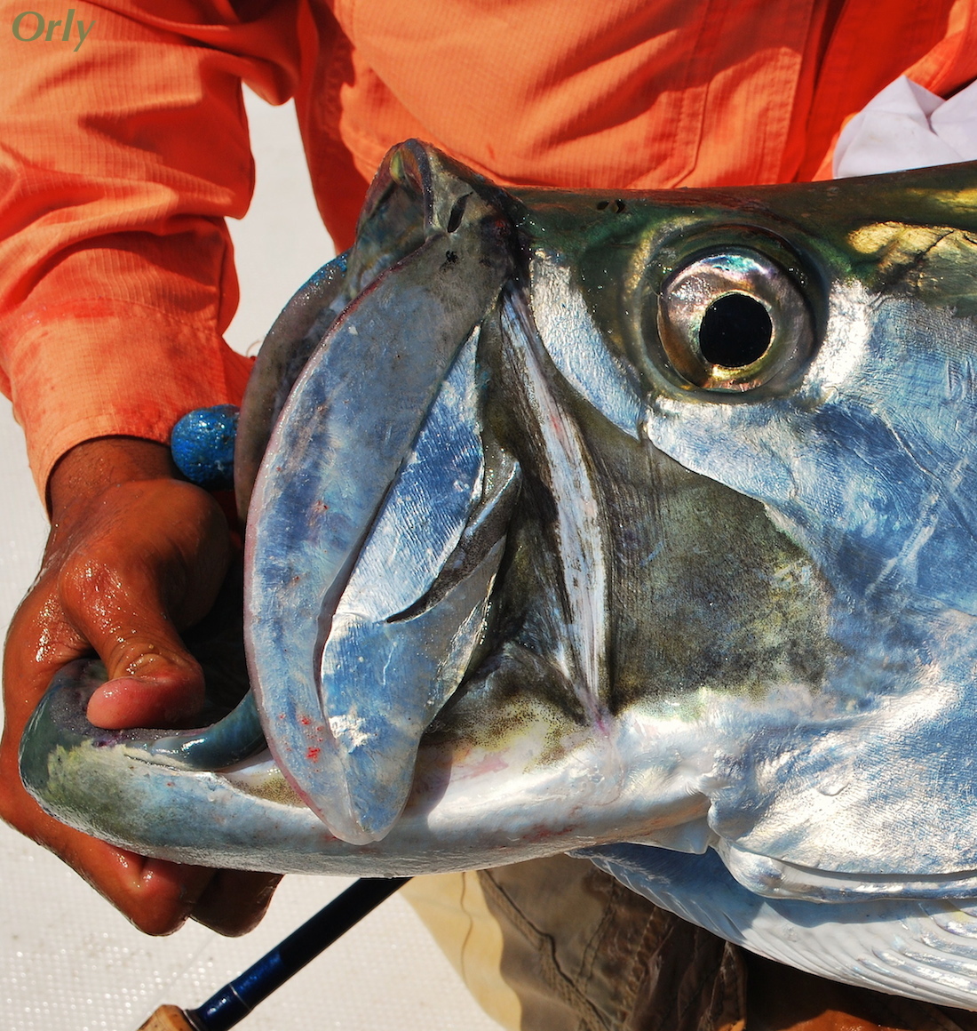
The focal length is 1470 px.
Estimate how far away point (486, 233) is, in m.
0.381
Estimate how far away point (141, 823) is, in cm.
39.9
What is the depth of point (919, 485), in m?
0.388
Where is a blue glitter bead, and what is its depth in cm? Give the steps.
Location: (206, 446)
Edges: (205, 488), (208, 408)
Size in pixels = √((208 - 205)² + (488 - 408)²) = 80 px
Actual size ≈ 3.2 cm
Distance = focal length · actual size / size in pixels = 1470 · 3.2 / 80 = 58.8 cm
